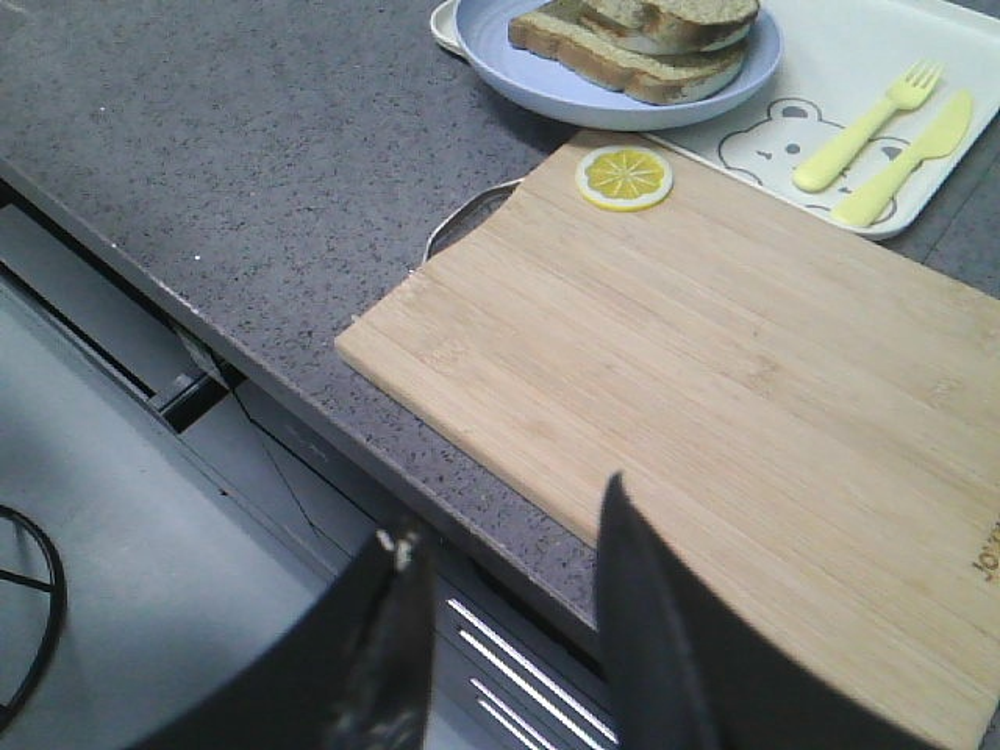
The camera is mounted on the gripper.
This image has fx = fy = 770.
Q1. Toward the lemon at column 622, row 178, how far does the bread at column 650, row 27 need to go in each camera direction: left/right, up/down, forward/back? [m]
A1. 0.02m left, then 0.10m down, then 0.02m back

Q2. Is the lemon narrow enough to go between the gripper's fingers at their full opening of 0.09m?
A2. yes

